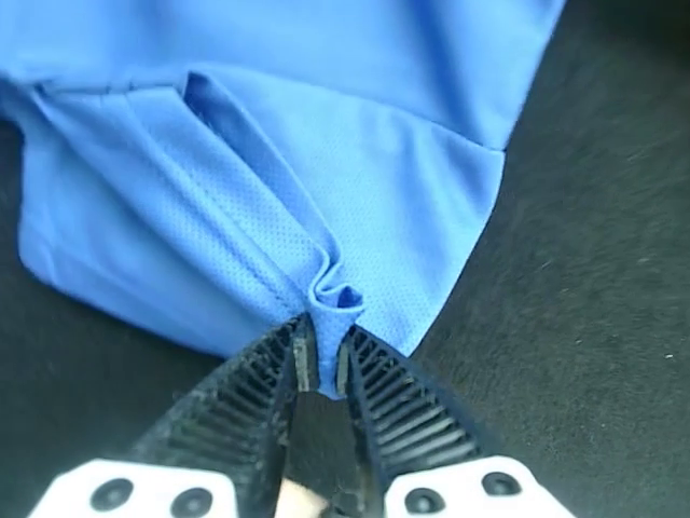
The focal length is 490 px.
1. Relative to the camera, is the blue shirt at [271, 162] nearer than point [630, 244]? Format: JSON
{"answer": true}
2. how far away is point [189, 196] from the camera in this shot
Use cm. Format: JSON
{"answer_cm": 13.9}
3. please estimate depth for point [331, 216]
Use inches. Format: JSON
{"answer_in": 5.9}
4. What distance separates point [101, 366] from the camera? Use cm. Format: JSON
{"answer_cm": 18.2}
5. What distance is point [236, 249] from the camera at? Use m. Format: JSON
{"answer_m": 0.139}
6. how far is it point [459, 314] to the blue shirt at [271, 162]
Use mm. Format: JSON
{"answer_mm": 91}
